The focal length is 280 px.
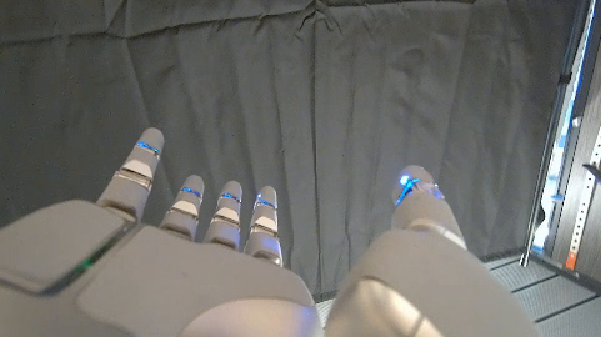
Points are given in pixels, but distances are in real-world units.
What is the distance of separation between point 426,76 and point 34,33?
2.788 feet

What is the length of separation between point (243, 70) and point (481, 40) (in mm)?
612

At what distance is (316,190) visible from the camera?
2.541 ft

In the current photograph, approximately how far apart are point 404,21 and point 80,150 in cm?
77.5

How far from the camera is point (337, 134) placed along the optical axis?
29.09 inches

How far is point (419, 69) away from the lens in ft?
2.437

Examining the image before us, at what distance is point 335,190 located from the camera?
0.794 m

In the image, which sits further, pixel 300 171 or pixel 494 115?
pixel 494 115

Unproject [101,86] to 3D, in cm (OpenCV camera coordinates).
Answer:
(-39.7, -15.1, 51.8)

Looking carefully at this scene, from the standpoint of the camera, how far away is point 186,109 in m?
0.590

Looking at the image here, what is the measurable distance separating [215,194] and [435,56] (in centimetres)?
64.0

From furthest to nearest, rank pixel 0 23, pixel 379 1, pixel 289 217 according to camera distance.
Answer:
pixel 289 217 > pixel 379 1 > pixel 0 23

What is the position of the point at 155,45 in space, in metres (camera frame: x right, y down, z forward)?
(-0.289, -0.226, 0.528)

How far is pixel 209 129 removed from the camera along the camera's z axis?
0.621 metres

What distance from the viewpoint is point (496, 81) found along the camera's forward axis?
0.814 m

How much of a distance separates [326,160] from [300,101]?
16.7 centimetres

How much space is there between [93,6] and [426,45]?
2.388 ft

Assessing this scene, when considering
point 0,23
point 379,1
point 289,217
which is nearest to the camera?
point 0,23

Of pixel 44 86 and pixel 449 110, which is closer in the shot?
pixel 44 86

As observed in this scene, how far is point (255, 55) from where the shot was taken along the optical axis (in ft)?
1.975

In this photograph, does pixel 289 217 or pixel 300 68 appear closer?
pixel 300 68

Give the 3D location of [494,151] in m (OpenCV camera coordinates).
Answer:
(0.568, -0.045, 0.888)

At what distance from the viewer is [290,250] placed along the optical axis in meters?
0.809
